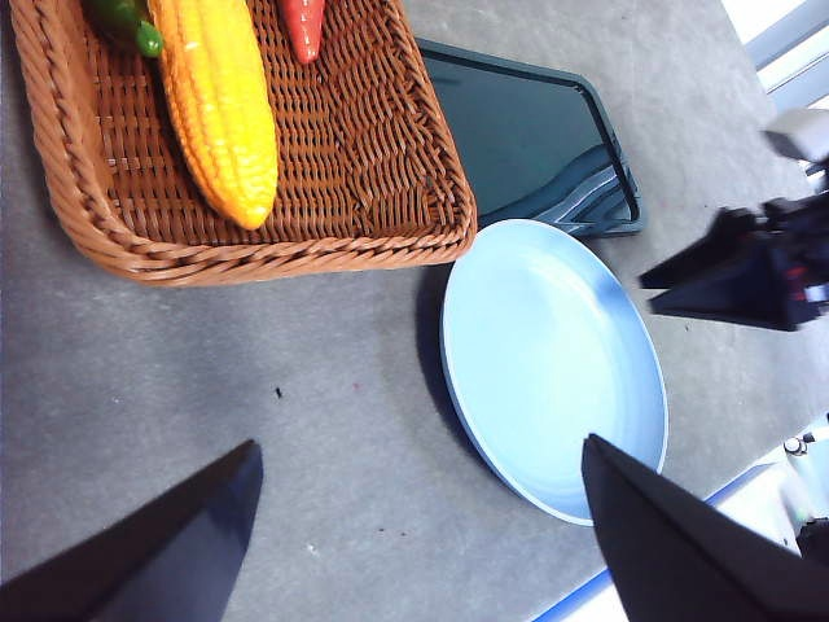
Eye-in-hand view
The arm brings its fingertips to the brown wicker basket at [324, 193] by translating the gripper 5.8 cm to the left, 1.7 cm up and 23.4 cm forward.
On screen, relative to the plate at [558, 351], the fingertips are lower.
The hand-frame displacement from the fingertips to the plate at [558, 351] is 9.4 cm to the right, 10.2 cm down and 27.7 cm forward.
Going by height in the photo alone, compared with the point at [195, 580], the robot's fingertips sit higher.
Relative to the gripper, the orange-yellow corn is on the left.
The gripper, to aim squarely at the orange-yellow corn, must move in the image up.
